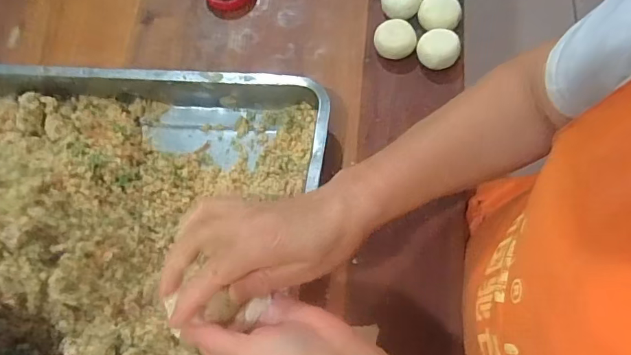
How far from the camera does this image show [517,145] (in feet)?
1.248

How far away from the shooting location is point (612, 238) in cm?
20.2

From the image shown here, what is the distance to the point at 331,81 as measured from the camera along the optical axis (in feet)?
1.811

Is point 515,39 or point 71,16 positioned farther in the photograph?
point 515,39

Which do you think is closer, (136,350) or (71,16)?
(136,350)

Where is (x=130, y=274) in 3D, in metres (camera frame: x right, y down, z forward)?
(-0.176, 0.093, 0.440)

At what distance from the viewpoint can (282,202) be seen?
0.340m

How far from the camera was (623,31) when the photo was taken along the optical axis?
0.848 feet

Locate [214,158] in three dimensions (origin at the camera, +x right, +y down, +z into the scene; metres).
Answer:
(-0.115, -0.022, 0.528)

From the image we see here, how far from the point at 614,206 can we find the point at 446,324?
0.260 meters

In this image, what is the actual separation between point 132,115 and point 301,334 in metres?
0.370

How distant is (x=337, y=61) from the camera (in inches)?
22.02

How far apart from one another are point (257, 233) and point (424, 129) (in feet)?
0.581

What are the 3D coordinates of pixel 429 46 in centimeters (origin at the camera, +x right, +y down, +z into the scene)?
(13.6, -15.5, 53.2)

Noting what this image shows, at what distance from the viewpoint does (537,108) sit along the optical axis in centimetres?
37.6

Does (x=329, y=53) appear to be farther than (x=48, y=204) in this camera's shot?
Yes

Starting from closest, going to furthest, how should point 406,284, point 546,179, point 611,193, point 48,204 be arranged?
point 611,193, point 546,179, point 48,204, point 406,284

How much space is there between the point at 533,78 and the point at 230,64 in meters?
0.349

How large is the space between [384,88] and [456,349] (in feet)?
0.995

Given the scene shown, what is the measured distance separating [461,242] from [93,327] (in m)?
0.359

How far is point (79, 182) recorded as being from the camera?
43.4 cm

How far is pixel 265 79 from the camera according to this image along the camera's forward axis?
509mm

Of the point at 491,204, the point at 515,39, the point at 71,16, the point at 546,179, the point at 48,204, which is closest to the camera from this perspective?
the point at 546,179
